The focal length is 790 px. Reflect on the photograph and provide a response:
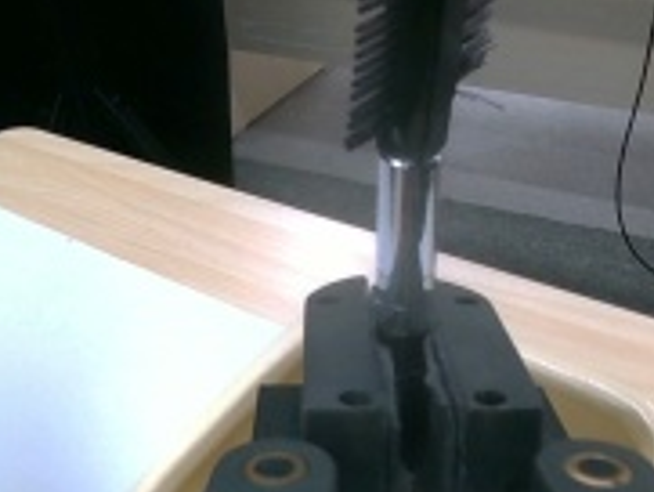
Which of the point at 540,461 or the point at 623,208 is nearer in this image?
the point at 540,461

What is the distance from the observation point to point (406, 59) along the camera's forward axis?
0.254 feet

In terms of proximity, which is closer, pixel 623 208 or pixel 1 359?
pixel 1 359

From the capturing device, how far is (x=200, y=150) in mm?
1371

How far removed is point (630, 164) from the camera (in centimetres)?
141.7

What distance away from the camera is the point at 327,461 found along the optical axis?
7.0 cm

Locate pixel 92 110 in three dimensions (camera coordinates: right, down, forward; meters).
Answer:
(-0.412, -0.237, 1.394)

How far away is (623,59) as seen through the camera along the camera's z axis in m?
1.288

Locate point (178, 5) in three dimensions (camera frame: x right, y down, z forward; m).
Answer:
(-0.225, -0.364, 1.217)

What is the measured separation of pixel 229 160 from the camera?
142.1 cm

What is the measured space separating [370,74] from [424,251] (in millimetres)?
21

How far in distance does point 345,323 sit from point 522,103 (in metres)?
1.415

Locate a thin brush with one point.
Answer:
(420, 48)

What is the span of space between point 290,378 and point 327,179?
1.572 m

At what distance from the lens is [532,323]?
1.160 feet

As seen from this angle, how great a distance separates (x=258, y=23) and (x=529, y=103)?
572mm

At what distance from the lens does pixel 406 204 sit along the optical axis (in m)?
0.086

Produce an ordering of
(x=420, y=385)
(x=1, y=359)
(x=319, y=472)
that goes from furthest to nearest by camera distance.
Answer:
(x=1, y=359) > (x=420, y=385) > (x=319, y=472)
